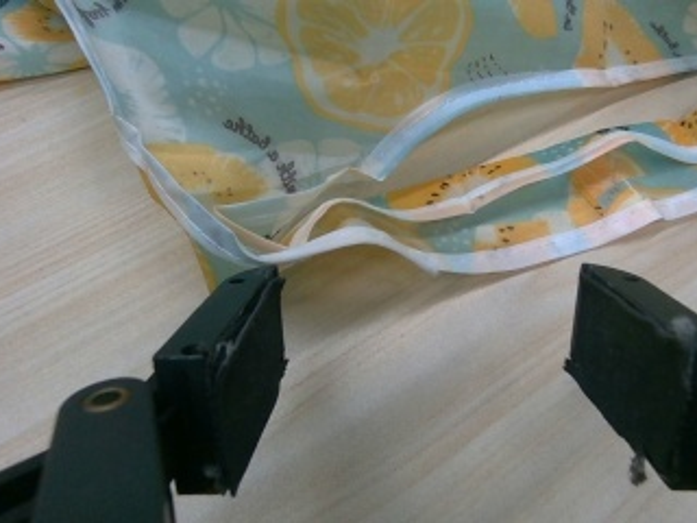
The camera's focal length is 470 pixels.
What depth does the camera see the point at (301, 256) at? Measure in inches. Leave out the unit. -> 4.5
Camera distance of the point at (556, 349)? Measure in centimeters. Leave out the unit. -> 12.1
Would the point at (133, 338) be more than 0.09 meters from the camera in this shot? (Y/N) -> Y
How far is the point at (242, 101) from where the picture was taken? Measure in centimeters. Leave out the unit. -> 13.5
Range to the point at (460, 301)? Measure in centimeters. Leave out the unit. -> 12.9
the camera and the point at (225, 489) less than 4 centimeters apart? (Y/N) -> N
